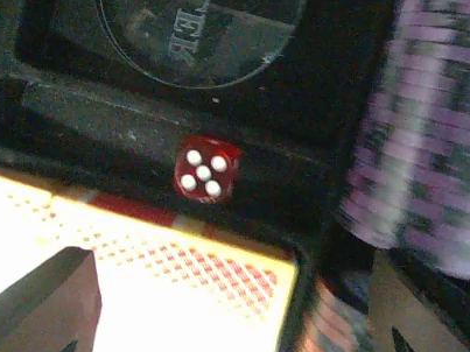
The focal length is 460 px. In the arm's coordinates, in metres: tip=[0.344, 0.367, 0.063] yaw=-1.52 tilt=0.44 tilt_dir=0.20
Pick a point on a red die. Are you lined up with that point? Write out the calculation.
Red die: at (208, 160)
Where the gripper would land: (240, 237)
Gap right in the picture ≈ -0.010 m
Gap up in the picture ≈ 0.021 m
Picture right, in the arm's axes = (cos(yaw), sin(yaw)) = (cos(-1.52), sin(-1.52)) = (0.051, -0.999)
Picture up, in the arm's axes = (-sin(yaw), cos(yaw)) = (0.999, 0.051)
Move = gap right × picture right + gap up × picture up = -0.010 × (0.051, -0.999) + 0.021 × (0.999, 0.051) = (0.020, 0.011) m
New position = tip + move = (0.344, 0.367) + (0.020, 0.011) = (0.364, 0.378) m
Length of the move = √(0.020² + 0.011²) = 0.023 m
Lined up (within 0.02 m)? 0.023 ≥ 0.02, so no
